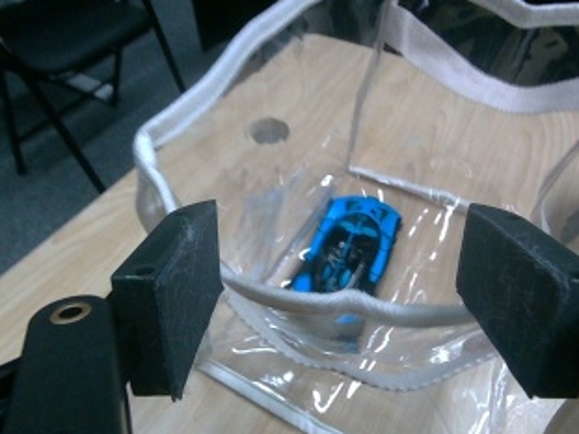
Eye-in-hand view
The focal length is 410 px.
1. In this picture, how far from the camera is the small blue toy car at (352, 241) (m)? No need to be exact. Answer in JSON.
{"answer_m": 0.35}
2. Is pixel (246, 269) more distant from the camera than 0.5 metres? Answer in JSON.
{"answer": false}
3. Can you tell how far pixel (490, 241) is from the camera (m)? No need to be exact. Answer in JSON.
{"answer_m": 0.09}
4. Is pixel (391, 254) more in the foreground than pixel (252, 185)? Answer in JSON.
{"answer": true}
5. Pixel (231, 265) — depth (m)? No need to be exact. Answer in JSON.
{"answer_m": 0.35}
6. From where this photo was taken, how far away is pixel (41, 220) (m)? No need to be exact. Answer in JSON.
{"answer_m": 1.22}
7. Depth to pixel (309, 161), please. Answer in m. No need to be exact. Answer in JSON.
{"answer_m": 0.43}
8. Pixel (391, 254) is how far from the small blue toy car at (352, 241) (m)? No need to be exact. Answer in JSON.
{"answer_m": 0.04}
